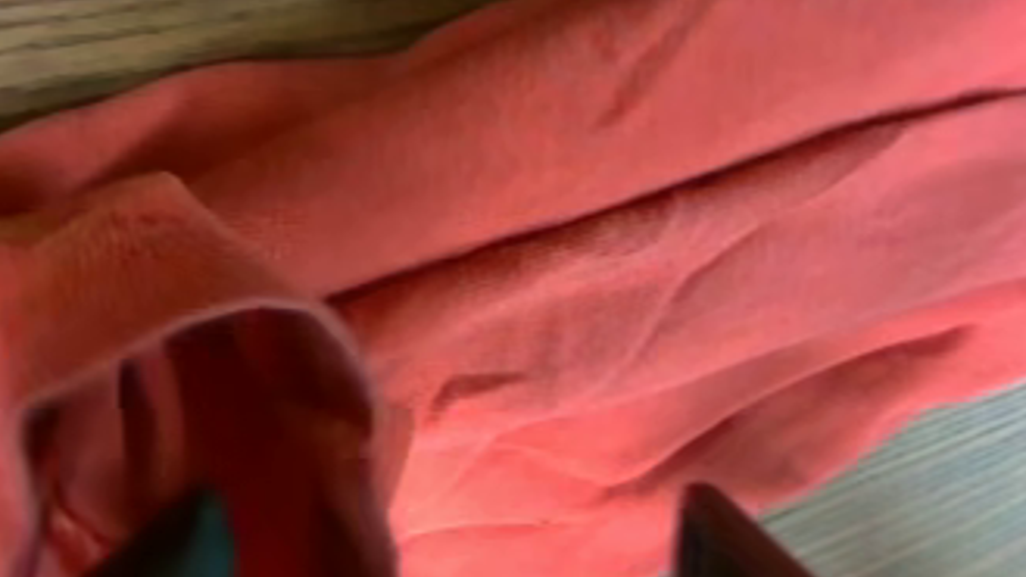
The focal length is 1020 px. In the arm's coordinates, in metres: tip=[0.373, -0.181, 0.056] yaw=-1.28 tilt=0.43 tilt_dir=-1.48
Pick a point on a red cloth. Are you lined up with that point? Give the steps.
Red cloth: pixel (877, 154)
Going straight down, the gripper lands at: (348, 345)
Gap right in the image ~ 0.100 m
Gap up in the image ~ -0.007 m (measured parallel to the ground, though from here the point appears above the landing spot)
Image right, in the arm's axes = (cos(yaw), sin(yaw)) = (cos(-1.28), sin(-1.28)) = (0.287, -0.958)
Image up, in the arm's axes = (-sin(yaw), cos(yaw)) = (0.958, 0.287)
Move = gap right * image right + gap up * image up = 0.100 * (0.287, -0.958) + (-0.007) * (0.958, 0.287) = (0.022, -0.098) m
Target = tip + move = (0.373, -0.181) + (0.022, -0.098) = (0.395, -0.279) m
Distance to move = sqrt(0.022**2 + (-0.098)**2) = 0.100 m
Lined up (within 0.02 m)? 0.100 >= 0.02, so no
